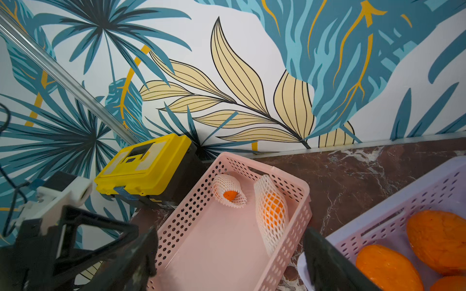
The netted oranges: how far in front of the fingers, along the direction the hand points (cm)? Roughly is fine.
15 cm
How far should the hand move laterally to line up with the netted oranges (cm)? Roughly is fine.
8 cm to the right
